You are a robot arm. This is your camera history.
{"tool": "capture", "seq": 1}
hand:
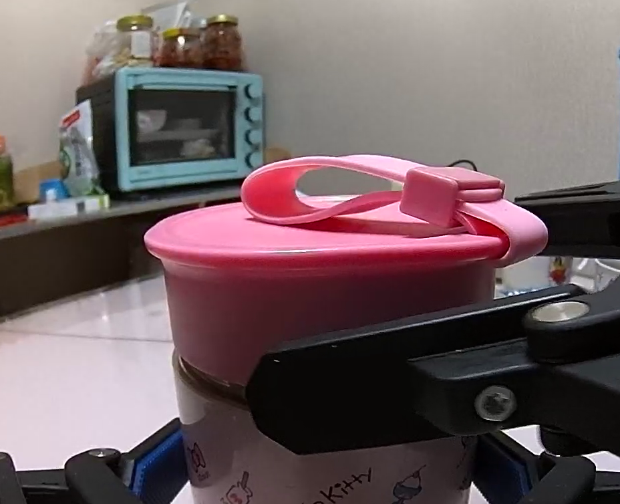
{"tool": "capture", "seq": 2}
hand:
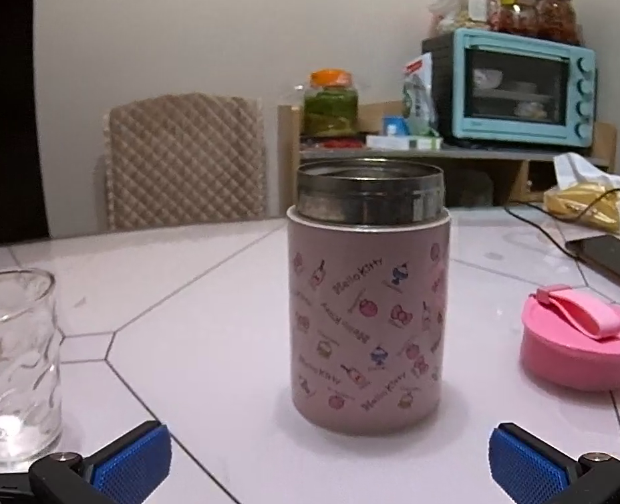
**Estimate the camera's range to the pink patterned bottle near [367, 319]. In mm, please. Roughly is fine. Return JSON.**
{"value_mm": 222}

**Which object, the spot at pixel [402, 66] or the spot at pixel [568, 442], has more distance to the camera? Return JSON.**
{"value": "spot at pixel [402, 66]"}

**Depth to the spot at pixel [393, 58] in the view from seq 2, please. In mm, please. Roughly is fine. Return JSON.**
{"value_mm": 1373}

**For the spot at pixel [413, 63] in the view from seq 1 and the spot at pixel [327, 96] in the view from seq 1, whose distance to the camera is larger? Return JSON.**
{"value": "spot at pixel [327, 96] in the view from seq 1"}

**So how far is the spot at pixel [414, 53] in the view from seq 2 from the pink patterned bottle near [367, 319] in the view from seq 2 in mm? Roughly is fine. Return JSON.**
{"value_mm": 1340}

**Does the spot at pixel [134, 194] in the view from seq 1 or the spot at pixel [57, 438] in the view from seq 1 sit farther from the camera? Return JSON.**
{"value": "spot at pixel [134, 194] in the view from seq 1"}

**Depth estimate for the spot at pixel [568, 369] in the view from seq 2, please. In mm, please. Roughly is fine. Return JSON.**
{"value_mm": 258}

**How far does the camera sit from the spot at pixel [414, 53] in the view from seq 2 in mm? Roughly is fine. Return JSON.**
{"value_mm": 1376}

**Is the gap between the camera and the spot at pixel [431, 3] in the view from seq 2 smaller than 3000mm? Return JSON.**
{"value": true}

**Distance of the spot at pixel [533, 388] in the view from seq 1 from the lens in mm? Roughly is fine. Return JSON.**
{"value_mm": 59}

